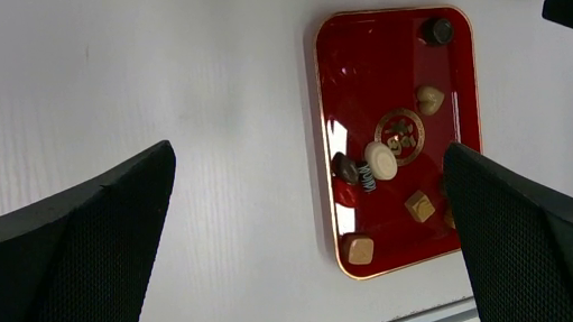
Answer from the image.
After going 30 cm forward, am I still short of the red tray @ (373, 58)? No.
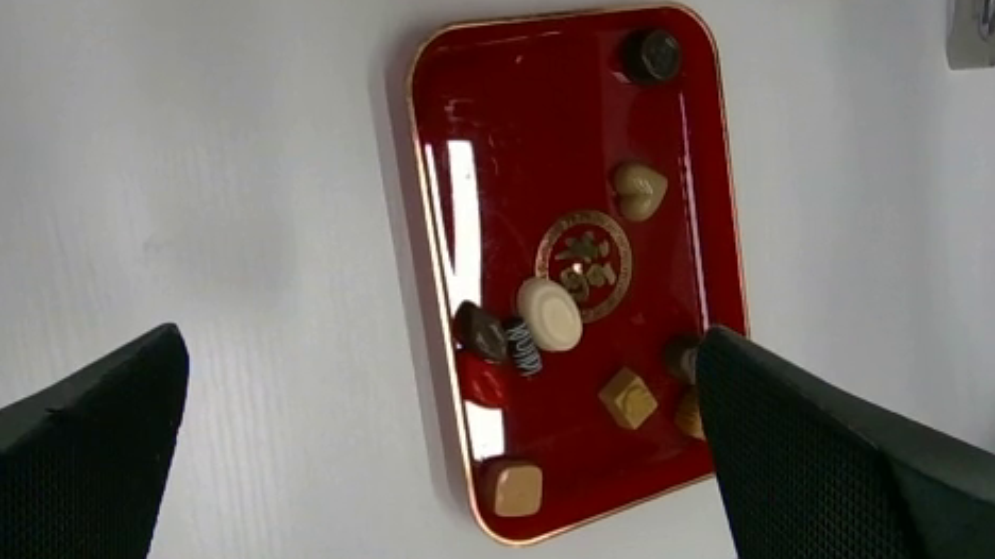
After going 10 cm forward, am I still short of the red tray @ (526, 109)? Yes.
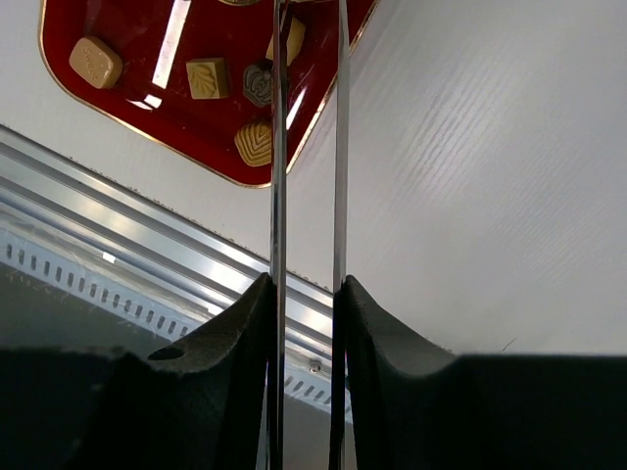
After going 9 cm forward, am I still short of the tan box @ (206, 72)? Yes.
